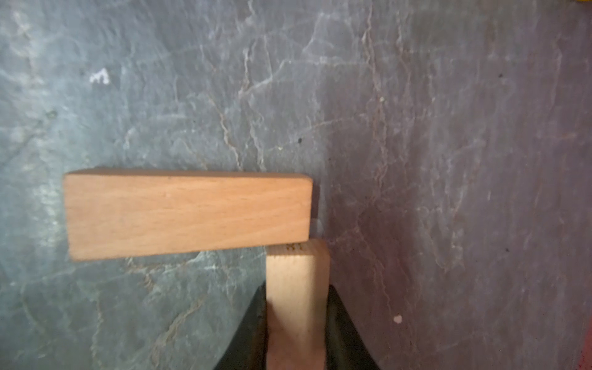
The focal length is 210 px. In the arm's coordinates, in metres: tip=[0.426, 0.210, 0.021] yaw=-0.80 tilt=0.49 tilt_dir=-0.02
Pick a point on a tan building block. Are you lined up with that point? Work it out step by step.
Tan building block: at (297, 269)
Spot straight below the gripper: (294, 299)
Error right in the image ≈ -0.003 m
Error up in the image ≈ 0.020 m
Image right, in the arm's axes = (cos(yaw), sin(yaw)) = (cos(-0.80), sin(-0.80)) = (0.697, -0.717)
Image up, in the arm's axes = (-sin(yaw), cos(yaw)) = (0.717, 0.697)
Move = error right · image right + error up · image up = -0.003 · (0.697, -0.717) + 0.020 · (0.717, 0.697) = (0.012, 0.016) m
New position = tip + move = (0.426, 0.210) + (0.012, 0.016) = (0.438, 0.226) m
Distance to move = √(0.012² + 0.016²) = 0.02000 m
Lined up (within 0.02 m)? 0.02000 ≥ 0.02, so no
